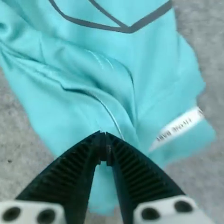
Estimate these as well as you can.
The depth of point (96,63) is 13.7 centimetres.
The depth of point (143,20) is 13.5 centimetres.
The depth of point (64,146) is 14.8 centimetres.
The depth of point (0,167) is 17.9 centimetres.
